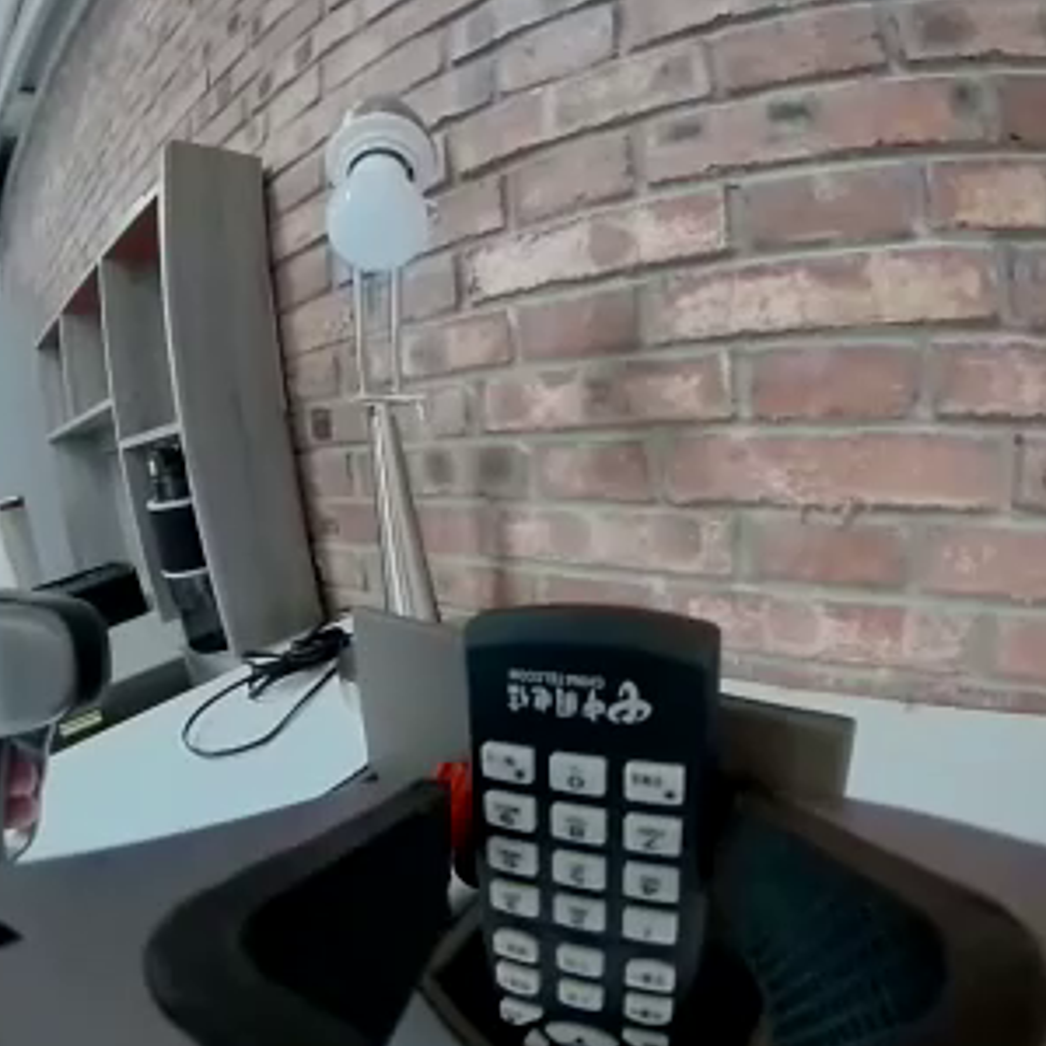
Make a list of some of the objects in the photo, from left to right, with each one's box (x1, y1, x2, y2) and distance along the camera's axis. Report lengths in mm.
- grey wooden shelf unit: [38, 143, 322, 654], 473 mm
- black cable: [178, 623, 350, 759], 489 mm
- white desk lamp: [325, 101, 441, 623], 225 mm

